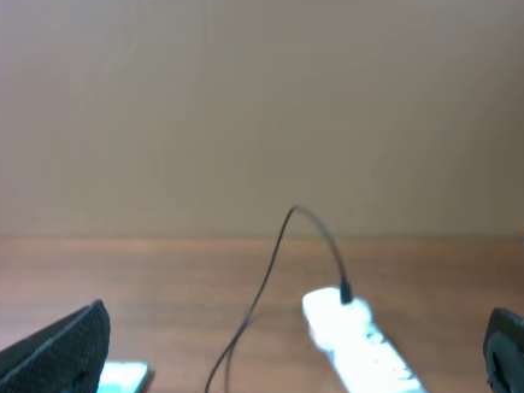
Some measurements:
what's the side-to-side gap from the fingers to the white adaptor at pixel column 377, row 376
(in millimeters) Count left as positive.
-82
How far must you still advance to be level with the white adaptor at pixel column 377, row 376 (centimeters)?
21.2
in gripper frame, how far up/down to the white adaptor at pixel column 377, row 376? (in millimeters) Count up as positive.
-280
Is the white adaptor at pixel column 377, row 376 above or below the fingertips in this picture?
below
